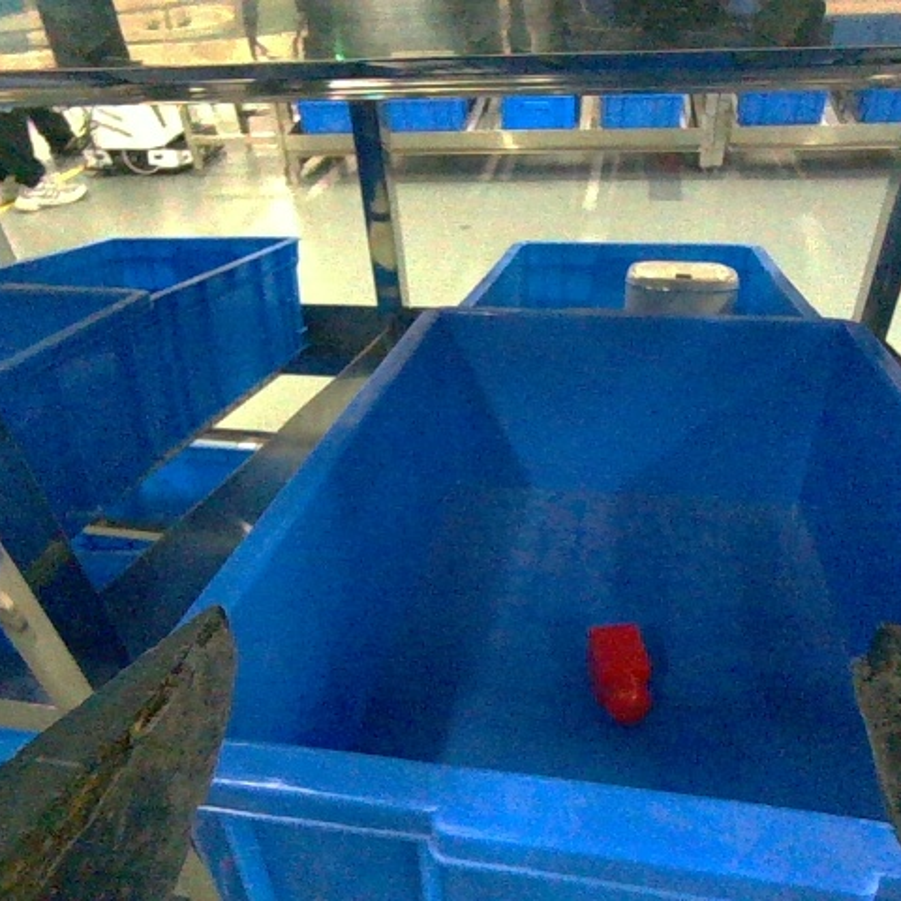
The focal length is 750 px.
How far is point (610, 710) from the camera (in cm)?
45.2
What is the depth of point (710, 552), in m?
0.613
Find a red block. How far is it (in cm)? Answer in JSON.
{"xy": [622, 671], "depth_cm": 45.2}
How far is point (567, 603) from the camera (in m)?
0.562
